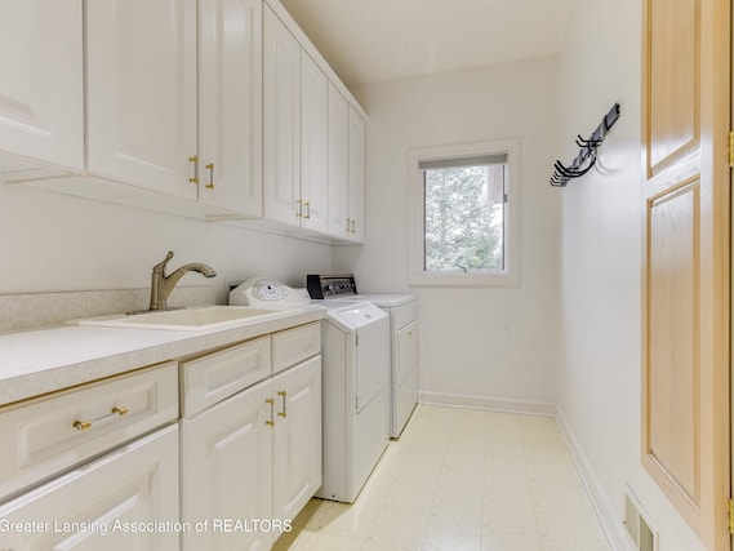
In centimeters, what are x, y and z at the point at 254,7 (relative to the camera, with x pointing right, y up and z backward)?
(-49, 117, -164)

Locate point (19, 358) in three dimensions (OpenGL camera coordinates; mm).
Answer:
(-655, -156, -714)

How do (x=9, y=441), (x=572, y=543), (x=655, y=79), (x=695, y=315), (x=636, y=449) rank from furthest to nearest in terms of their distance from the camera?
1. (x=572, y=543)
2. (x=636, y=449)
3. (x=655, y=79)
4. (x=695, y=315)
5. (x=9, y=441)

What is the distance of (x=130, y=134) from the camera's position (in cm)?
111

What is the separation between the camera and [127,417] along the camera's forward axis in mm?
796

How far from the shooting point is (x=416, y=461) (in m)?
2.13

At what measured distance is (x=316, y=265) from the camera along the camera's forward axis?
9.86ft

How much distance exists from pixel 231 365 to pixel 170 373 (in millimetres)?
219

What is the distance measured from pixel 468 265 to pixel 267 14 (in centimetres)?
217

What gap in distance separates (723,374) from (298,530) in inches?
61.1

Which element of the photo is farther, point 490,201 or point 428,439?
point 490,201

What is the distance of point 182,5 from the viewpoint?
128 centimetres

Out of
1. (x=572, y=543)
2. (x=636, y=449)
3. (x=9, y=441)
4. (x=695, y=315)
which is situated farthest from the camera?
(x=572, y=543)

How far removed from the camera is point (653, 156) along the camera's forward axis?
101 centimetres

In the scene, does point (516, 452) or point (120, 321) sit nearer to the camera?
point (120, 321)

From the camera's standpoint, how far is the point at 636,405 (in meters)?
1.24

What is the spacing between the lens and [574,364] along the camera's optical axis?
2206 mm

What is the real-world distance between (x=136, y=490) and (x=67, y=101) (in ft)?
3.10

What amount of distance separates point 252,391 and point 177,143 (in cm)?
87

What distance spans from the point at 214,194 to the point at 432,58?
7.28 feet

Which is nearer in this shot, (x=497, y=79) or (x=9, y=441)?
(x=9, y=441)

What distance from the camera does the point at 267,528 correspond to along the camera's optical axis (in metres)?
1.26

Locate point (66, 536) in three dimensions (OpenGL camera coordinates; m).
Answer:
(-0.54, -0.46, -0.67)
